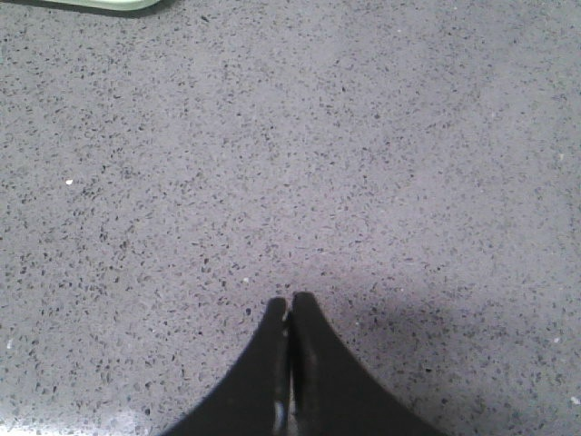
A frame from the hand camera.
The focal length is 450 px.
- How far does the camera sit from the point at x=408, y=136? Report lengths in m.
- 0.264 metres.
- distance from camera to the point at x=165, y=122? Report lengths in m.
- 0.253 metres.
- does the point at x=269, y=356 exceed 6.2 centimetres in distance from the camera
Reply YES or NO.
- YES.
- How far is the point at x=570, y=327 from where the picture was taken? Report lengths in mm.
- 229 millimetres.
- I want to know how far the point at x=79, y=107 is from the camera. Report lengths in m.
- 0.251 metres.
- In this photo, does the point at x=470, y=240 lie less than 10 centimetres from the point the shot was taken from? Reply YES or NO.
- NO.
